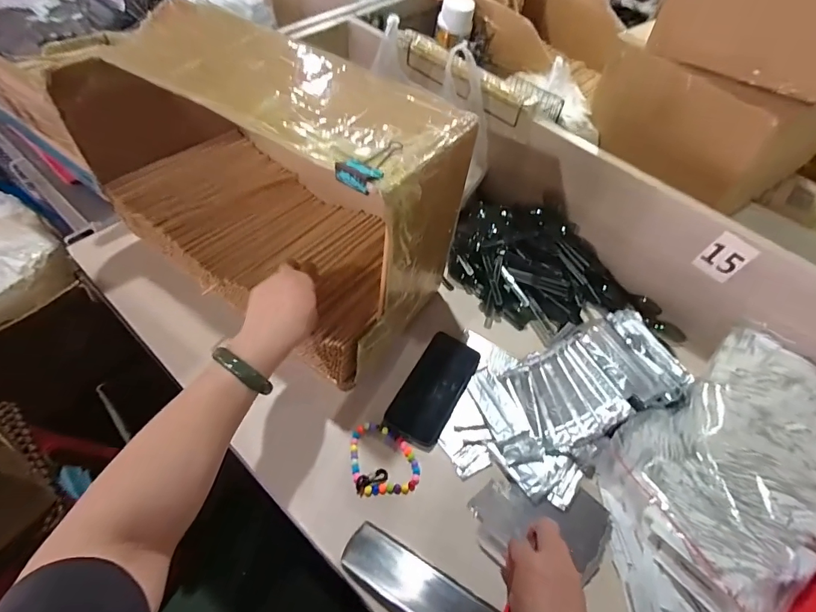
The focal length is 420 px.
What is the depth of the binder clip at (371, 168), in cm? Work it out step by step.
Opposite edges: (334, 173), (402, 148)
Actual size across the line of sight ≈ 7.2 cm
Apparent size = √((402 − 334)² + (173 − 148)²) = 72 px
Distance from the camera = focal length × actual size ÷ apparent size = 420 × 7.2 ÷ 72 = 42.0 cm
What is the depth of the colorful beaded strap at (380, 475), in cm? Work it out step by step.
Opposite edges: (380, 423), (380, 495)
Actual size across the line of sight ≈ 9.6 cm
Apparent size = 495 − 423 = 72 px
Distance from the camera = focal length × actual size ÷ apparent size = 420 × 9.6 ÷ 72 = 56.0 cm
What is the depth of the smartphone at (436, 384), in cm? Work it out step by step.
Opposite edges: (461, 341), (404, 440)
Actual size across the line of sight ≈ 16.6 cm
Apparent size = √((461 − 404)² + (440 − 341)²) = 114 px
Distance from the camera = focal length × actual size ÷ apparent size = 420 × 16.6 ÷ 114 = 61.2 cm
